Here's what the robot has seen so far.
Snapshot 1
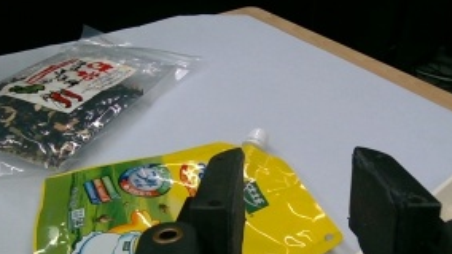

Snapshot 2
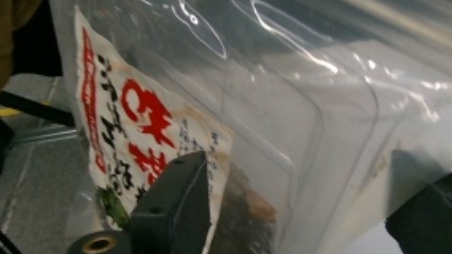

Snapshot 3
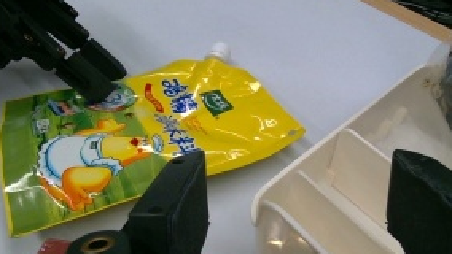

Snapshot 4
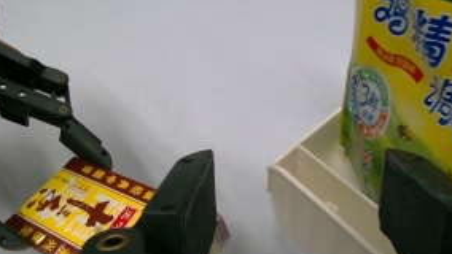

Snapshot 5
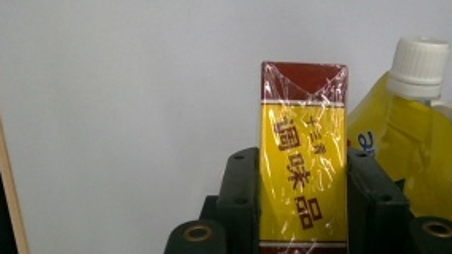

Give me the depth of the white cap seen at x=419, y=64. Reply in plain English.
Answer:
The white cap seen at x=419, y=64 sits about 0.123 metres away.
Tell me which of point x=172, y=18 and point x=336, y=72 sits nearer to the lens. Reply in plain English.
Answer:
Point x=336, y=72 is nearer the lens.
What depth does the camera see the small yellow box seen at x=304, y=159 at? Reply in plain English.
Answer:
About 0.090 metres from the camera.
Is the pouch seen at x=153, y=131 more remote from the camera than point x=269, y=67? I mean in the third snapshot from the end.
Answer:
no
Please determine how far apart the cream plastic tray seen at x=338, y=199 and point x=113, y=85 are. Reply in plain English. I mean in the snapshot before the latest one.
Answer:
Around 0.262 metres.
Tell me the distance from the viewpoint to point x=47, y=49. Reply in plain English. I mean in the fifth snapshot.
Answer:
Estimated at 0.329 metres.
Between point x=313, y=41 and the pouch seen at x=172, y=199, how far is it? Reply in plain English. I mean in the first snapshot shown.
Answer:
About 0.410 metres.
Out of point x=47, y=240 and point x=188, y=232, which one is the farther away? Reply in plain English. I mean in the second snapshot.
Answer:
My answer is point x=47, y=240.
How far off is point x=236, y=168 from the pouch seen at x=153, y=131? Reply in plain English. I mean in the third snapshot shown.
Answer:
Roughly 0.070 metres.
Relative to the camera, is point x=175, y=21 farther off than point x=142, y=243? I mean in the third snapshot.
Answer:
yes
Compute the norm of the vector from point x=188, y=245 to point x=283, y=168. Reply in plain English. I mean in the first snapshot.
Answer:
Somewhere around 0.247 metres.
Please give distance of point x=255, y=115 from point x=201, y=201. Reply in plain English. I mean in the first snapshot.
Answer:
I get 0.326 metres.
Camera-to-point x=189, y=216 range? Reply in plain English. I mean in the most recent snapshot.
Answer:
Roughly 0.304 metres from the viewpoint.
